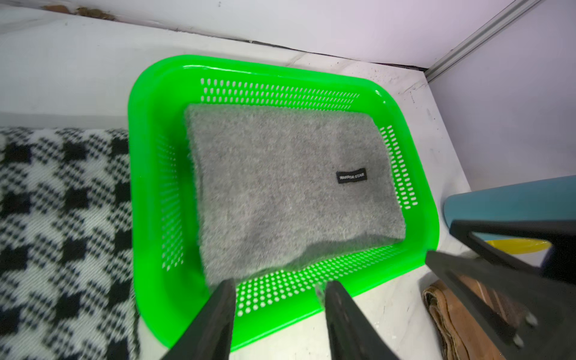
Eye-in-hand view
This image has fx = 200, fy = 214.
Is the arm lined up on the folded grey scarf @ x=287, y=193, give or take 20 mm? no
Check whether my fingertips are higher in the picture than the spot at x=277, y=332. yes
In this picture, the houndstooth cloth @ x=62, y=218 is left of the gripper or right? left
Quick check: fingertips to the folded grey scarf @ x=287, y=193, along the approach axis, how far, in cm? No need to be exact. 15 cm
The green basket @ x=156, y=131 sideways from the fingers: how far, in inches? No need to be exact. left by 5 in
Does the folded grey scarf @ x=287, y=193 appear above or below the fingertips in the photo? above
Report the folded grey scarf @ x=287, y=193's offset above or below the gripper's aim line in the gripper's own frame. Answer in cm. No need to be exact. down by 4 cm
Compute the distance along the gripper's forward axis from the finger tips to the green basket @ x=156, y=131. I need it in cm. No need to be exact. 14 cm
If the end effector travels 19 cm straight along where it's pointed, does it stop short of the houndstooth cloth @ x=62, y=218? no
